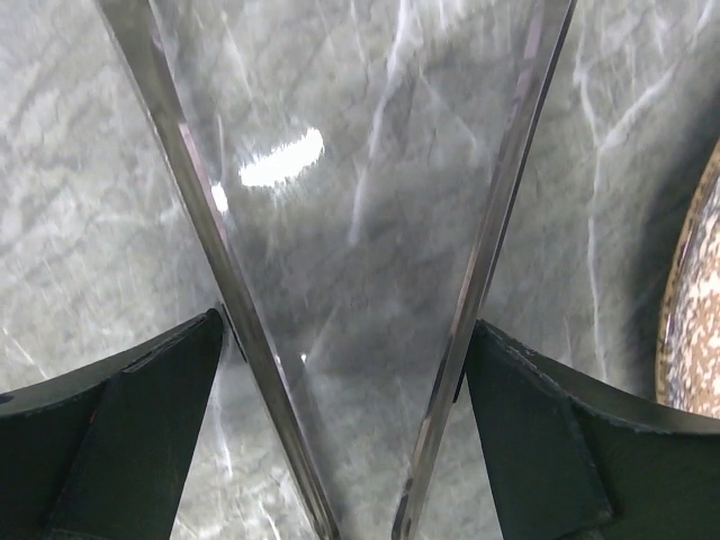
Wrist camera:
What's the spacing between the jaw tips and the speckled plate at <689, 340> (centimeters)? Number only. 11.0
